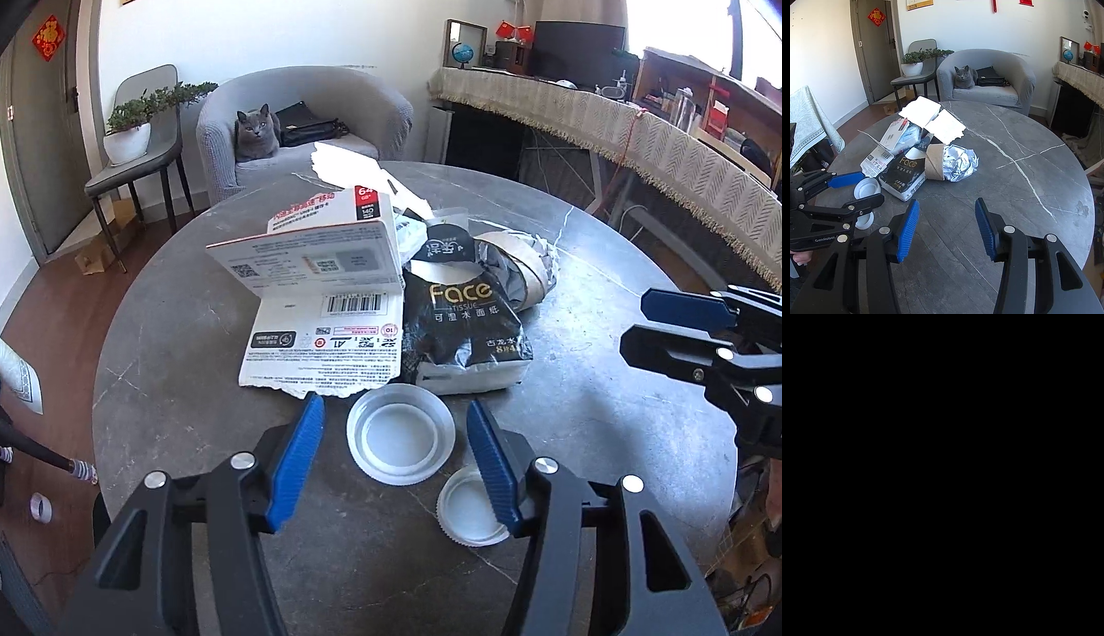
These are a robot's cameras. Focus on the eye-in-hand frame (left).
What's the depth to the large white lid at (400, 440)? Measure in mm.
Somewhere near 119 mm.
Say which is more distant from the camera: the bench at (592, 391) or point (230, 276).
My answer is point (230, 276).
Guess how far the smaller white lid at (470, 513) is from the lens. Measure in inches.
The smaller white lid at (470, 513) sits about 3.9 in away.
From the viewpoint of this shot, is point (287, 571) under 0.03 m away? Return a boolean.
False
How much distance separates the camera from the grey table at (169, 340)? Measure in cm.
It's about 14.4 cm away.
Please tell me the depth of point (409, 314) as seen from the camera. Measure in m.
It's about 0.141 m away.
